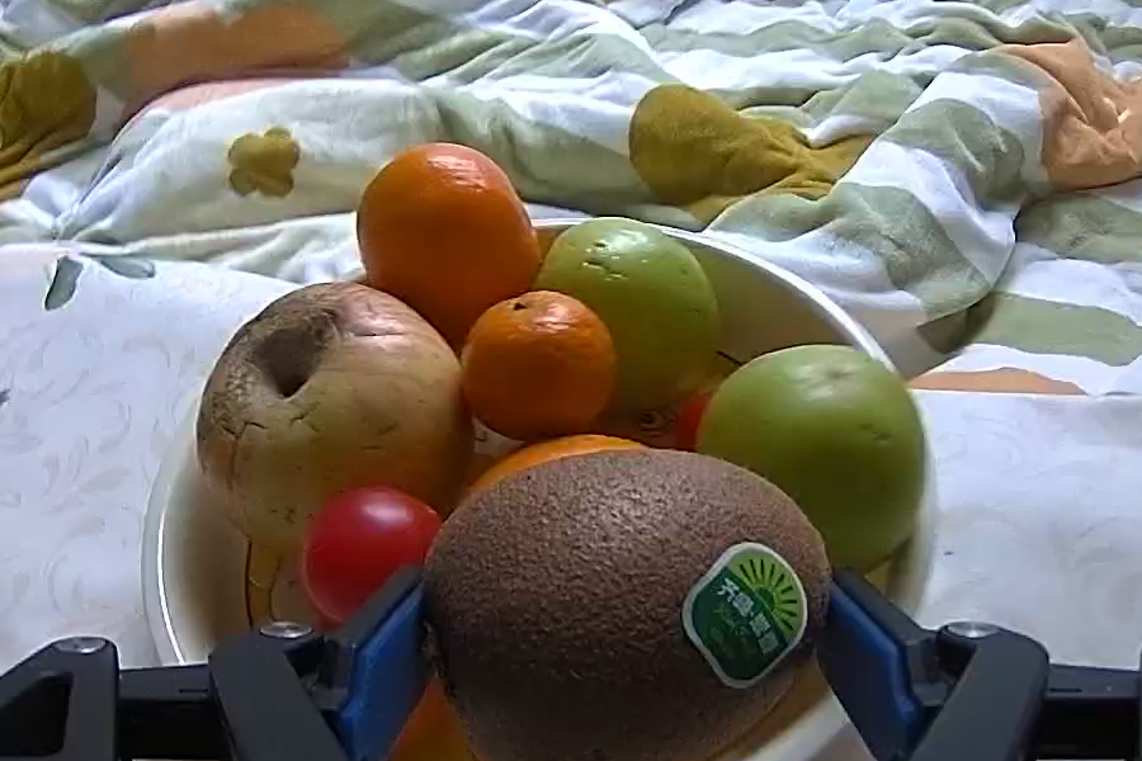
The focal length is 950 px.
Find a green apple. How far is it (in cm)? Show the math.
Position in the image: (816, 419)
Endpoints: (743, 366), (917, 512)
Apparent span = sqrt((917 - 743)**2 + (512 - 366)**2) = 227 px
True span ~ 4.9 cm
Depth = focal length * true span / apparent span = 950 * 4.9 / 227 = 20.5 cm
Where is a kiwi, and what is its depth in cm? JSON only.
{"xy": [577, 676], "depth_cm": 11.1}
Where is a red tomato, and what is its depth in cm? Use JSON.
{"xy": [366, 533], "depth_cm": 18.4}
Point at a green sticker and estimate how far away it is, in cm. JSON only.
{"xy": [746, 613], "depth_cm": 11.7}
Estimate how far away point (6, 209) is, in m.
0.767
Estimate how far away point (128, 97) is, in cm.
82.8
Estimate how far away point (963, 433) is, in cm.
27.4
